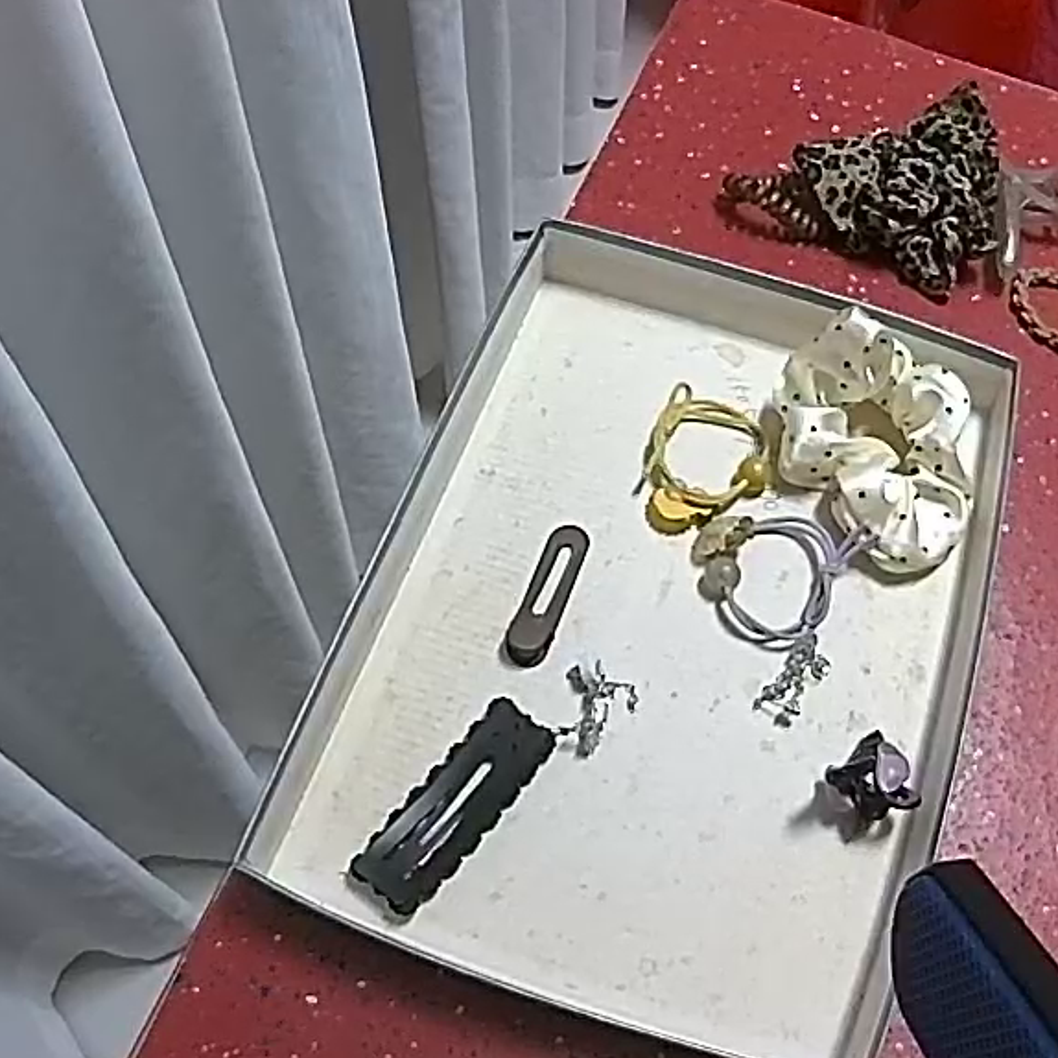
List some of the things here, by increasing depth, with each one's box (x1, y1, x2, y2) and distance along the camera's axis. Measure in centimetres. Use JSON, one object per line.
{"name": "small black claw clip", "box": [824, 730, 922, 829], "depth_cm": 34.2}
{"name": "black hair clip", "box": [348, 697, 557, 918], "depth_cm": 36.0}
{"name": "brown oval hair clip", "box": [501, 525, 590, 669], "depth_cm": 39.5}
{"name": "white scrunchie", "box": [770, 306, 977, 577], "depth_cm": 41.4}
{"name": "leopard print scrunchie", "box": [717, 83, 1003, 302], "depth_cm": 45.3}

